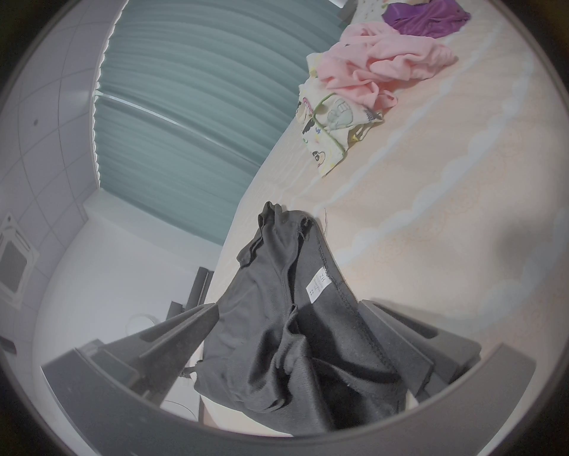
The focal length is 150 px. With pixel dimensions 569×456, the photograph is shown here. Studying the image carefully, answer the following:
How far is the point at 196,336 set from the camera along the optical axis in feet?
0.206

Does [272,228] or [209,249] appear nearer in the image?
[272,228]

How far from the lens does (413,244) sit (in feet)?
0.258

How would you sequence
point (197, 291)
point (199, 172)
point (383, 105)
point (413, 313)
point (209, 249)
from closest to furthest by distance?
point (413, 313)
point (383, 105)
point (199, 172)
point (197, 291)
point (209, 249)

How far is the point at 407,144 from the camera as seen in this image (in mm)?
105

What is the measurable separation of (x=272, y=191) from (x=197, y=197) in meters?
1.804

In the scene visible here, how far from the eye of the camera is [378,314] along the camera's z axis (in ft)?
0.222

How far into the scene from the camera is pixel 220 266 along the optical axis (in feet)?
2.658

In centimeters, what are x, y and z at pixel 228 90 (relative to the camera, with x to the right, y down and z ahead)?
(-49.5, -121.0, 103.0)

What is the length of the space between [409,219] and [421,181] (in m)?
0.031

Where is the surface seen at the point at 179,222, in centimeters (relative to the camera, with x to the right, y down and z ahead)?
(-164.0, -9.4, 212.6)

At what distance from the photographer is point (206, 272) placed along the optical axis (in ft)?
7.094

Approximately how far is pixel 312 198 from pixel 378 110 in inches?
5.76

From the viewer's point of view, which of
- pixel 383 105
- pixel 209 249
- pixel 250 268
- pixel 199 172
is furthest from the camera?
pixel 209 249

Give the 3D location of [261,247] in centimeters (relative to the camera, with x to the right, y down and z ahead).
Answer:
(-4.5, 3.9, 30.1)

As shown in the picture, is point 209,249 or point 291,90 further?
point 209,249

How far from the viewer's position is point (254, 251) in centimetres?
31.4

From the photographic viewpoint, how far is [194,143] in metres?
1.357

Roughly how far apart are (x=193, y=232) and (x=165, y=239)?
0.455 meters

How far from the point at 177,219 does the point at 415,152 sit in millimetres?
2652

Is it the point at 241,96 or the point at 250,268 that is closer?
the point at 250,268

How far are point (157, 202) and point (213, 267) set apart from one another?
130.5 cm

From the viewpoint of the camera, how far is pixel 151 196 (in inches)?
68.34
